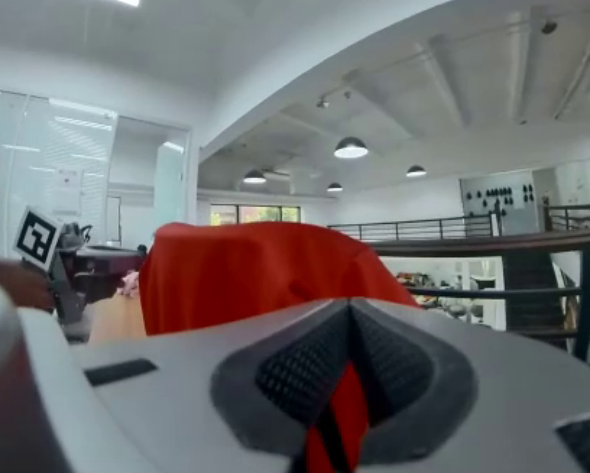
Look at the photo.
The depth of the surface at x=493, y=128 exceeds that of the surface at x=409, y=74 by 0.95 m.
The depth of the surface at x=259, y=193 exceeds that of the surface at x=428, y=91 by 3.18 m.
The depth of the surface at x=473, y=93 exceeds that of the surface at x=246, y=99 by 0.93 m.
